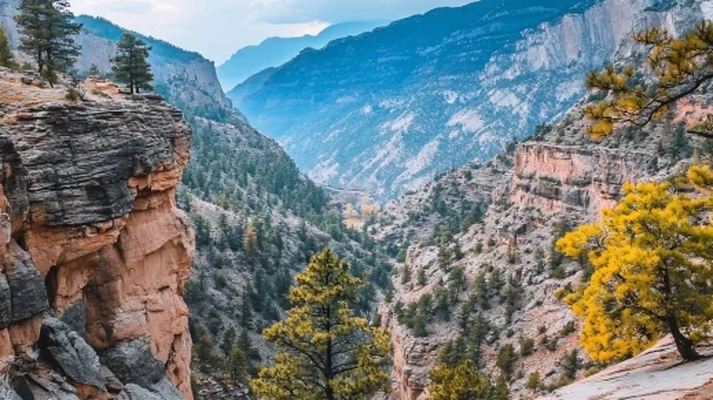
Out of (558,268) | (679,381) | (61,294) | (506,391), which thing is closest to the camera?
(679,381)

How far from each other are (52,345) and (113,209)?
612cm

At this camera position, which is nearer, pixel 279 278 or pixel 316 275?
pixel 316 275

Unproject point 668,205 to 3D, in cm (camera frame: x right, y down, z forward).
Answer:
(645, 12, 1181)

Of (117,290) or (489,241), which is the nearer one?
(117,290)

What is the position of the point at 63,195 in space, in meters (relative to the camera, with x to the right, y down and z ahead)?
(-12.13, -0.16, 22.61)

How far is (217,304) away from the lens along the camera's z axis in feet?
204

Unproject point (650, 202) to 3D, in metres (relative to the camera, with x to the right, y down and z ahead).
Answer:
(6.18, 0.07, 11.99)

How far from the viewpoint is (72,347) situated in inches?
871

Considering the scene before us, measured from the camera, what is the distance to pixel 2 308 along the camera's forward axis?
18.6 meters

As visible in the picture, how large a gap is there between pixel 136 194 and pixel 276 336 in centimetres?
1328

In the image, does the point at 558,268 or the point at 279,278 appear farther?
the point at 279,278

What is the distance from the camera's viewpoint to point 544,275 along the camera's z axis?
6041cm

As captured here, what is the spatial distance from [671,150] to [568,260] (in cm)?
1919

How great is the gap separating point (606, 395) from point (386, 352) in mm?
8756

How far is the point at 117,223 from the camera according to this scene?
976 inches

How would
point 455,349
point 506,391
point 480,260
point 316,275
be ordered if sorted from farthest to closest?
point 480,260
point 455,349
point 506,391
point 316,275

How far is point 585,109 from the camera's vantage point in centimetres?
772

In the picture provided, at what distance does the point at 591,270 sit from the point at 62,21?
4691 cm

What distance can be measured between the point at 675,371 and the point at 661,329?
4.73ft

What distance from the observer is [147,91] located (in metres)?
39.4

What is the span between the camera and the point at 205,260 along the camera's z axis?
2768 inches

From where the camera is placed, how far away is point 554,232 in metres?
69.4
